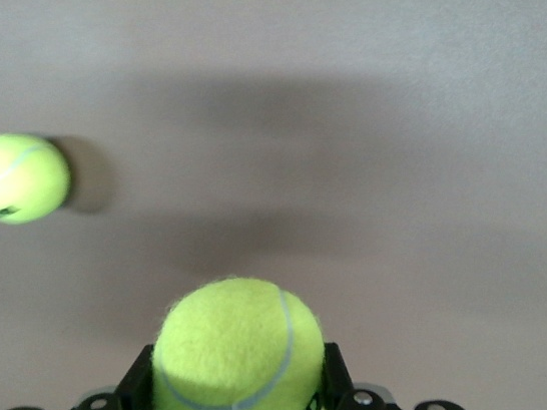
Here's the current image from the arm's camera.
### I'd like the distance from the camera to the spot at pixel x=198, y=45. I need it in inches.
around 10.7in

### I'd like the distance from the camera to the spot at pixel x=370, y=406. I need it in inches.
around 4.2in

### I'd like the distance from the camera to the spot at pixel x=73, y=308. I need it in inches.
around 14.4in

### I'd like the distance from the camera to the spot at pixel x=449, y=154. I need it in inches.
around 10.1in

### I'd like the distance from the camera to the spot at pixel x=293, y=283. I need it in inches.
around 12.2in

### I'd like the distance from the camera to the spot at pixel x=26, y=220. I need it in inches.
around 11.6in

